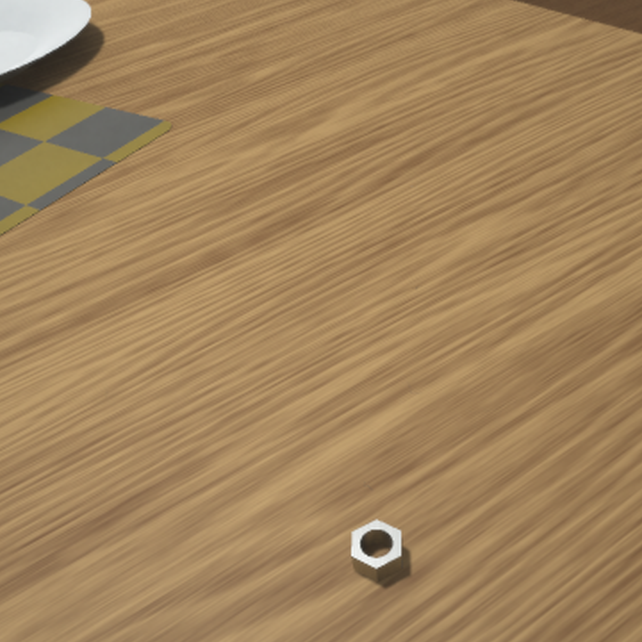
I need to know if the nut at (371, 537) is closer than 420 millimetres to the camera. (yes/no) Yes
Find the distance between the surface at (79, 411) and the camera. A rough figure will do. Approximately 252 millimetres
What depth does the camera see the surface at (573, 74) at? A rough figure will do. Approximately 406 millimetres
